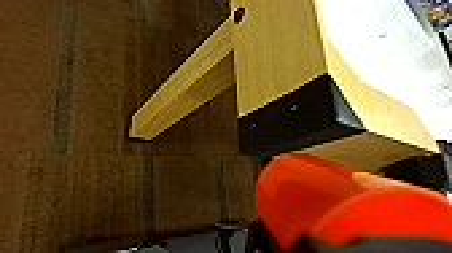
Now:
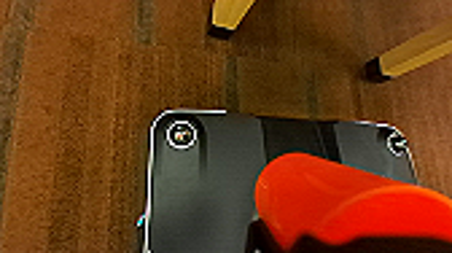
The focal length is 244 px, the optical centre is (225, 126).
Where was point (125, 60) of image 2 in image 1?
[36, 174]
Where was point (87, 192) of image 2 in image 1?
out of view
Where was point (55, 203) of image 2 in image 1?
out of view
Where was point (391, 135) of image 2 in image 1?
hidden
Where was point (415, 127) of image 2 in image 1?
hidden
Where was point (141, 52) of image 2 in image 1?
[54, 163]
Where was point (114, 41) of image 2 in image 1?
[24, 155]
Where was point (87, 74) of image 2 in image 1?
out of view
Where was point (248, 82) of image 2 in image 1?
[164, 180]
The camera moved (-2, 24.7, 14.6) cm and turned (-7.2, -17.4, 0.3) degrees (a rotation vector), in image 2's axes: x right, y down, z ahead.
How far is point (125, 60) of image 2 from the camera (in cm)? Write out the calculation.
In image 1: (36, 174)
Lens distortion: small
With the camera's turn undone = (36, 174) rotated by (7.2, 17.4, -0.3) degrees = (136, 138)
Disparity in y = 138 - 60 = 78 px
Pixels from centre = 138 - 126 = 12 px
Depth = (focal length * move down - pixels from centre * move ahead) / disparity = (244 * 24.7 - 12 * 14.6) / 78 = (6026.8 - 175.2) / 78 = 5851.6 / 78 = 75.0 cm
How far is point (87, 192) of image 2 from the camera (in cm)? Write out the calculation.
In image 1: out of view, so can't triangulate
Estimated depth: about 65.2 cm
